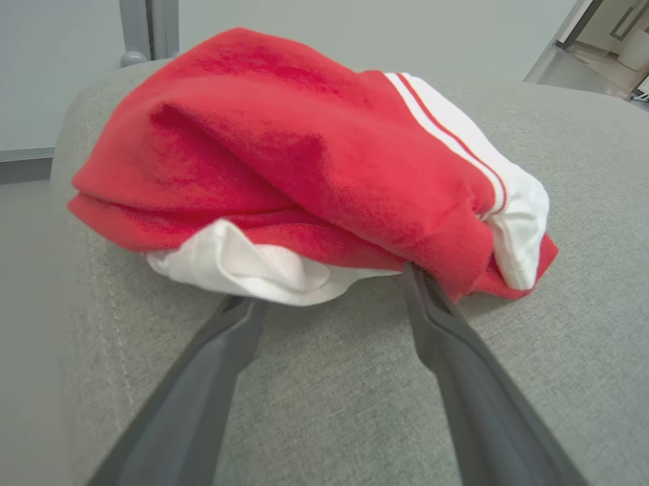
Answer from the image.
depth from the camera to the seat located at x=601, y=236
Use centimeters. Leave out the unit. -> 23
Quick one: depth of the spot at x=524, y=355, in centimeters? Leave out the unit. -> 15
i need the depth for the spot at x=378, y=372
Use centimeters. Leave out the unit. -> 13
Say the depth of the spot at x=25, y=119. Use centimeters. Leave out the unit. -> 51
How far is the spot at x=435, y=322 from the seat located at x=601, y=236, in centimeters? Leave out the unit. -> 23
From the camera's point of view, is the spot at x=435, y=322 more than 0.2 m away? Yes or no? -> No
